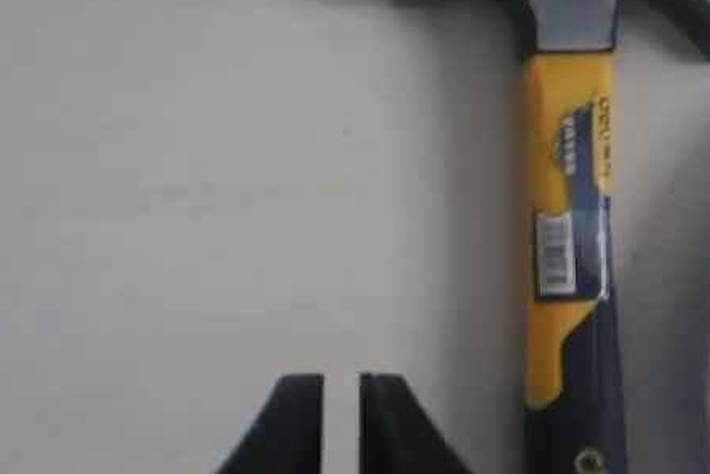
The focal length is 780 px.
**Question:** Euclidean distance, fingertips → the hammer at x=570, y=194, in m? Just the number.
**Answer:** 0.132

